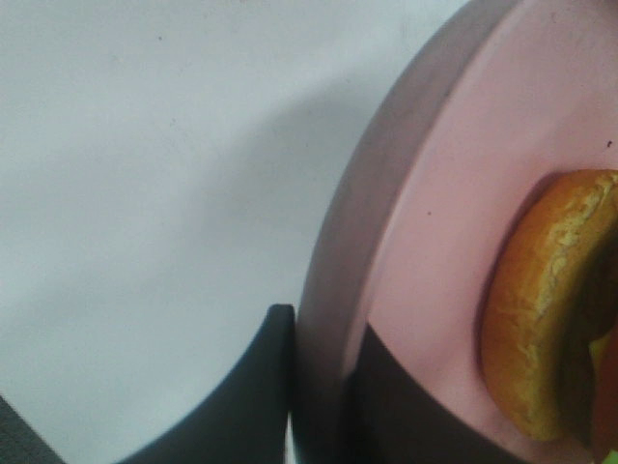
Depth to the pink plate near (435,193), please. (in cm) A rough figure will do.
13 cm
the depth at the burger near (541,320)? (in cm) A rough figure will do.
14 cm
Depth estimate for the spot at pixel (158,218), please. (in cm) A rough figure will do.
25 cm
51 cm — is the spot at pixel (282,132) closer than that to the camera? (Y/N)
Y
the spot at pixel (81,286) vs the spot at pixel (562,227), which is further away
the spot at pixel (81,286)
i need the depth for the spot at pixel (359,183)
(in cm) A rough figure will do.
9 cm
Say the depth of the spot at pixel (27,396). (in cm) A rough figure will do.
23 cm
